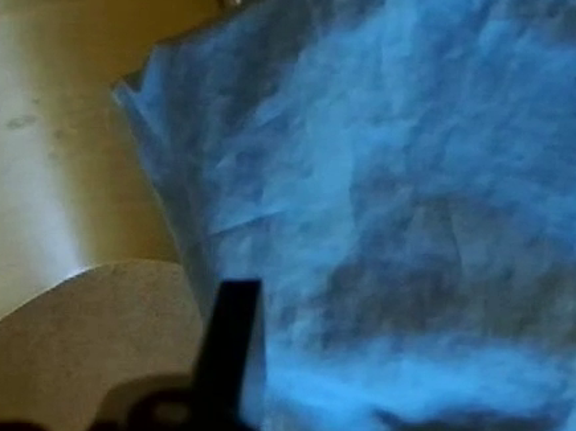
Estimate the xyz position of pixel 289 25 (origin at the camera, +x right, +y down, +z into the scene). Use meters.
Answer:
(0.001, -0.050, 0.256)

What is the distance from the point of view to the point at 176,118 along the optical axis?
0.280m

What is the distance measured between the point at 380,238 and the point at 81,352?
822 millimetres

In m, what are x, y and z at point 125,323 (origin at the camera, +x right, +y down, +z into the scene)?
(-0.173, 0.115, 1.055)

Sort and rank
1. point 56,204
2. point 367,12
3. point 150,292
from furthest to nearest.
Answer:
1. point 150,292
2. point 56,204
3. point 367,12

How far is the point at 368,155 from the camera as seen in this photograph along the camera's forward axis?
0.853 ft

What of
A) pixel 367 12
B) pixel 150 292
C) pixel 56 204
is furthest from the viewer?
pixel 150 292

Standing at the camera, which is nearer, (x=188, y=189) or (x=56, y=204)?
(x=188, y=189)

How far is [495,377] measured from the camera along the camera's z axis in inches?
10.29

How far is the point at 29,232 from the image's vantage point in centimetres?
47.6

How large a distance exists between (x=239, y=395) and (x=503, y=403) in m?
0.154

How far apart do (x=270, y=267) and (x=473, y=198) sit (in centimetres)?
6.1

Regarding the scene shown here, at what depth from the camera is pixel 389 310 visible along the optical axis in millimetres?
267

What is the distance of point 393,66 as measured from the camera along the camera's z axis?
0.250 m

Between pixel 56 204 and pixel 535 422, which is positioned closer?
pixel 535 422

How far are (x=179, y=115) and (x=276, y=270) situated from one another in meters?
0.052

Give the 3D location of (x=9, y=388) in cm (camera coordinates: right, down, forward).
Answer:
(-27.9, 17.4, 100.6)

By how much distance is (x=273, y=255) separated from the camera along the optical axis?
10.81 inches

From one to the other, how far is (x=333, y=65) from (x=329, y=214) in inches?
1.64

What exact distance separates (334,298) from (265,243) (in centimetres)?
2.5

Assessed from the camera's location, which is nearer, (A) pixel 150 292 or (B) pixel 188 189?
(B) pixel 188 189

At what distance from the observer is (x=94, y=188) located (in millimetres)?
487

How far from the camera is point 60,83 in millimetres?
459
